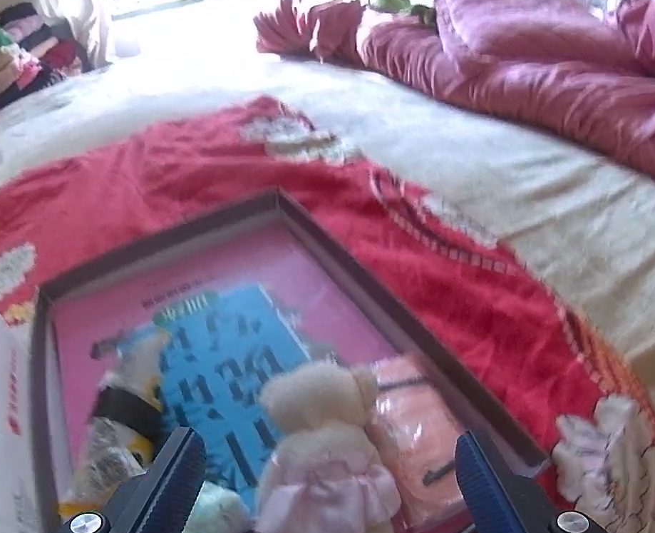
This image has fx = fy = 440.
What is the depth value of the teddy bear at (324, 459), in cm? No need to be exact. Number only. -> 17
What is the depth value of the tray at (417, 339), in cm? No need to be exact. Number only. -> 25
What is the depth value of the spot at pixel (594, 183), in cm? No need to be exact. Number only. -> 43
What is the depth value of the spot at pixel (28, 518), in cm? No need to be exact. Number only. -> 14
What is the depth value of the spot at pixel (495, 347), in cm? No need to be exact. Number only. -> 26
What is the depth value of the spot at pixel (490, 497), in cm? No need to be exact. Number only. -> 8
